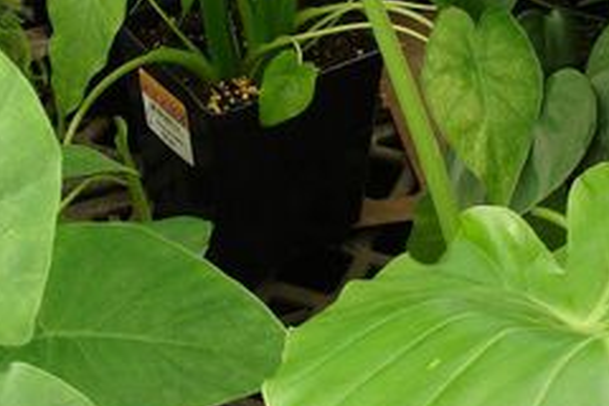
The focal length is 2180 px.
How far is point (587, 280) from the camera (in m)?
0.973
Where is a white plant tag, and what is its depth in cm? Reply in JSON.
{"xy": [166, 117], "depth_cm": 146.2}
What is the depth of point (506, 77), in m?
1.276
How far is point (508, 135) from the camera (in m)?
1.261
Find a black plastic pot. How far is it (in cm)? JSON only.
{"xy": [257, 163], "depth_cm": 145.0}
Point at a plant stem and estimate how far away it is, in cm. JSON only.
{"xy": [389, 54], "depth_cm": 114.4}
